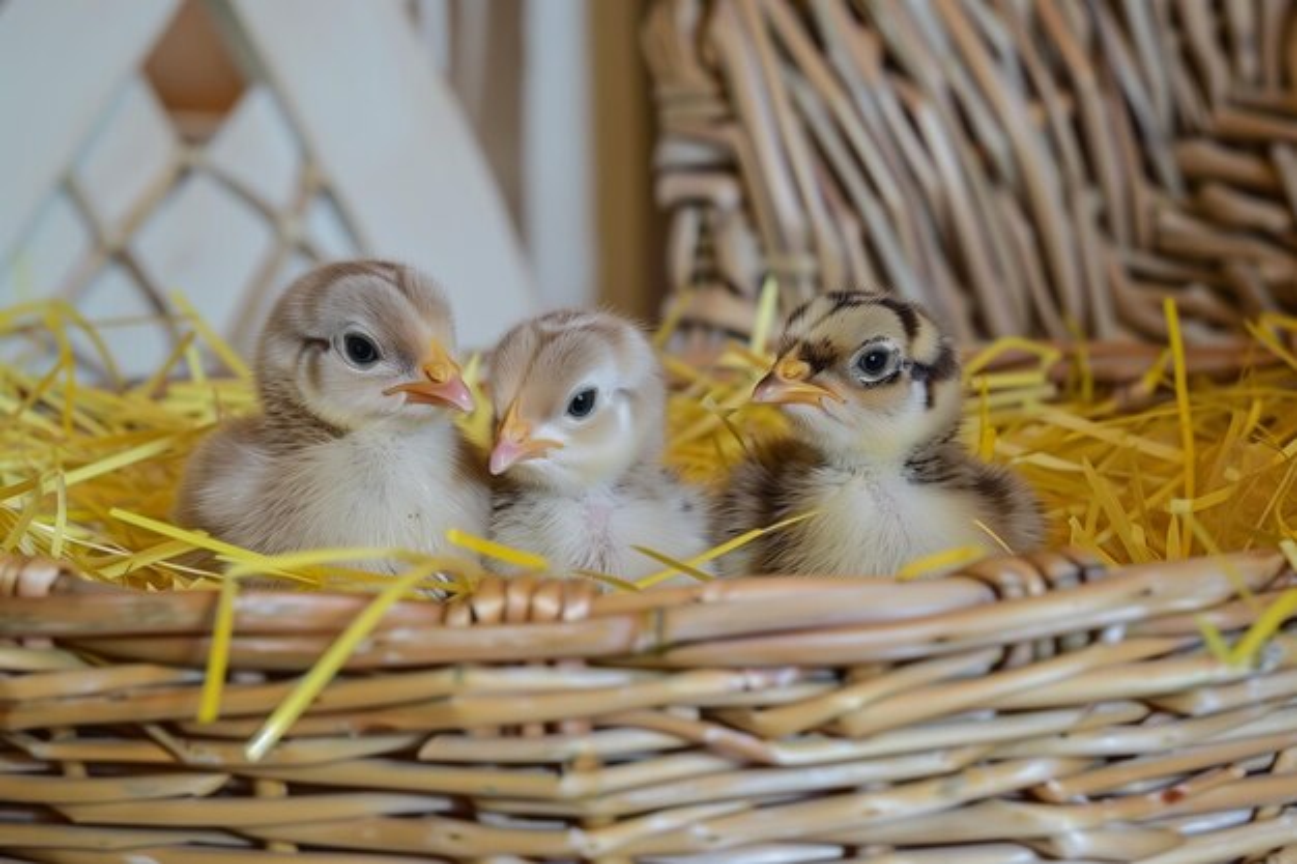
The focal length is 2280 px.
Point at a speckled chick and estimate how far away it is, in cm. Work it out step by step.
Pixel: (869, 450)
Edges: (827, 297), (898, 566)
Size in pixels = √((898 − 827)² + (566 − 297)²) = 278 px
Real size ≈ 6.3 cm
Distance from the camera = focal length × real size / size in pixels = 2280 × 6.3 / 278 = 51.7 cm
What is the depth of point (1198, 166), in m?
0.740
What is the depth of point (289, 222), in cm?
75.8
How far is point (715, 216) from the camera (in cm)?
75.8
